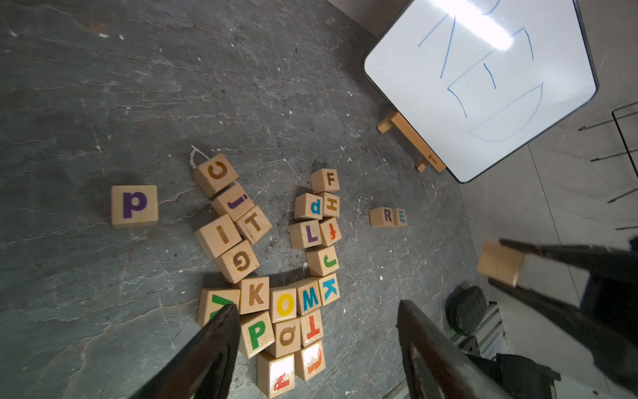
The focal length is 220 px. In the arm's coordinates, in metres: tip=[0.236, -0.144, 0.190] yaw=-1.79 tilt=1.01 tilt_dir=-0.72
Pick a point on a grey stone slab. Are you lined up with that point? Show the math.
Grey stone slab: pixel (240, 78)
Going straight down, the gripper lands at: (220, 299)
Offset right in the picture ≈ -0.007 m (measured parallel to the ground, though from here the point appears right of the landing spot)
Offset up in the picture ≈ 0.260 m
Picture right, in the arm's axes = (cos(yaw), sin(yaw)) = (cos(-1.79), sin(-1.79)) = (-0.217, -0.976)
Picture up, in the arm's axes = (-sin(yaw), cos(yaw)) = (0.976, -0.217)
Move = offset right * picture right + offset up * picture up = -0.007 * (-0.217, -0.976) + 0.260 * (0.976, -0.217) = (0.255, -0.050) m
New position = tip + move = (0.236, -0.144) + (0.255, -0.050) = (0.491, -0.194) m
Length of the move = sqrt(0.255^2 + (-0.050)^2) = 0.260 m
Lined up (within 0.02 m)? 0.260 >= 0.02, so no
